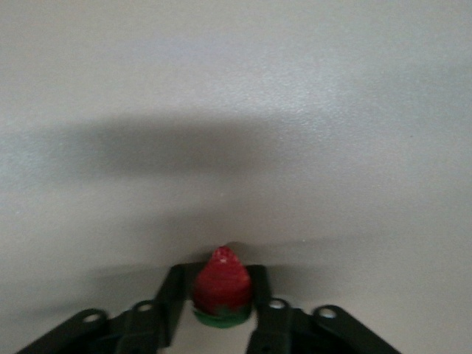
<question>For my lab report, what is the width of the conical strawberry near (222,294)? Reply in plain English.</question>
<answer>I'd estimate 2.8 centimetres.</answer>
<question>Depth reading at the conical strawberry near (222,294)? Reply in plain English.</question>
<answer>It's 13.1 centimetres away.</answer>
